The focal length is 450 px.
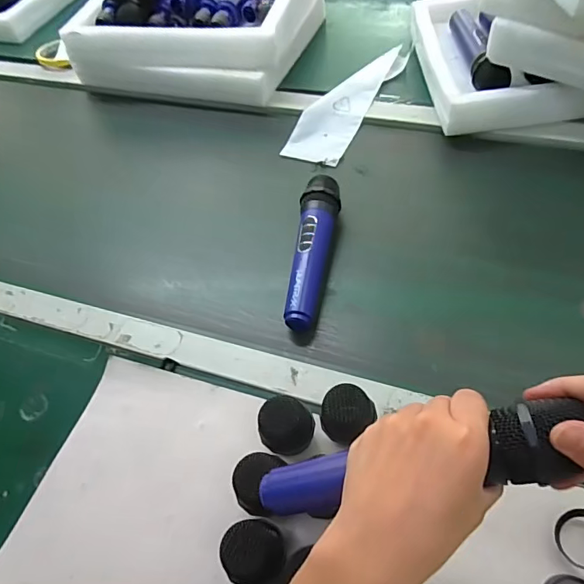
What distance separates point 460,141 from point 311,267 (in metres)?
0.310

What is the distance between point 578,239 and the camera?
542 millimetres

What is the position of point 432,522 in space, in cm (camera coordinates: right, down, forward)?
(7.1, 11.6, 21.2)

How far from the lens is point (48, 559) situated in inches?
15.33

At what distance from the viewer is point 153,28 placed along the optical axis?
0.764 m

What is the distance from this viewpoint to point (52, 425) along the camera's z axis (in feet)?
1.526

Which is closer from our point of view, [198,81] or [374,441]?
[374,441]

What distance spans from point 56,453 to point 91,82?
655mm

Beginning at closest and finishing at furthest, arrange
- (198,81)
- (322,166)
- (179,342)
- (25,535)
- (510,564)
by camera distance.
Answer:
(510,564), (25,535), (179,342), (322,166), (198,81)

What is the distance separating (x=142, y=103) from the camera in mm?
888

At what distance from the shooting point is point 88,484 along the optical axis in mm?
420

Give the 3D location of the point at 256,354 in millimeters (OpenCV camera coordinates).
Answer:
(-37, 70, 485)

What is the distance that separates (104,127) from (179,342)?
555 mm

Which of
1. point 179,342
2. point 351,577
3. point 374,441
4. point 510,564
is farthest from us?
point 179,342

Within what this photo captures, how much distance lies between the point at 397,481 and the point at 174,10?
0.816 m

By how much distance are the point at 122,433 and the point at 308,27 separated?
728mm

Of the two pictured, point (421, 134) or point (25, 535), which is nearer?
point (25, 535)

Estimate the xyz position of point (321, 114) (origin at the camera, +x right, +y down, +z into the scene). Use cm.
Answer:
(4.7, -25.8, 70.7)

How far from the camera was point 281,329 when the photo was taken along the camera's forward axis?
50.3 cm

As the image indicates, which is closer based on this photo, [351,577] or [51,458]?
[351,577]

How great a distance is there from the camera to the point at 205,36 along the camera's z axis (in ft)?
2.430

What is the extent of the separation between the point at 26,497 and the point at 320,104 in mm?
625

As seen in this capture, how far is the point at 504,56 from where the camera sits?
1.948ft
